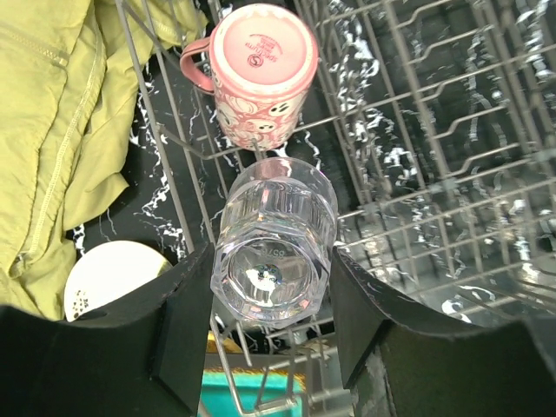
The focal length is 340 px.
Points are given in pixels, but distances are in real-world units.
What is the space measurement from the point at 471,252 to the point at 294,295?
1.121 ft

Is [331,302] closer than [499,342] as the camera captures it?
No

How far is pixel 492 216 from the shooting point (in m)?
0.394

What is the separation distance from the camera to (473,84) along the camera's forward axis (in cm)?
39.9

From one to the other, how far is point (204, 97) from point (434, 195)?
1.011 ft

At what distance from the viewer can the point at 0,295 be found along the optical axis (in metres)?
0.427

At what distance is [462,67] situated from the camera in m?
0.400

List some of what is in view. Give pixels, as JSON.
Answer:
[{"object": "glass", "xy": [274, 234]}]

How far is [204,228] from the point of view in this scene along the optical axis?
1.398ft

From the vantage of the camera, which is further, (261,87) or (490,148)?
(490,148)

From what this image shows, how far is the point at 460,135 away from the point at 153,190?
1.256 feet

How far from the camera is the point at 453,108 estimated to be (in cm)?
40.0

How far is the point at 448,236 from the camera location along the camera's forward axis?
0.397 meters

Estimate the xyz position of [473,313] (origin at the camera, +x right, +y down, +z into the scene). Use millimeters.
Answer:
(227, 119, 392)

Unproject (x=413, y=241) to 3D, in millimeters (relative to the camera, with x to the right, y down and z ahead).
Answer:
(159, 36, 401)

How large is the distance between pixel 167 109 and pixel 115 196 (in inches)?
5.04

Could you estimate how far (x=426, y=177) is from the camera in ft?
1.317

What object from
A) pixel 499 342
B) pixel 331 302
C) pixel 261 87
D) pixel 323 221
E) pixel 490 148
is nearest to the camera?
pixel 499 342
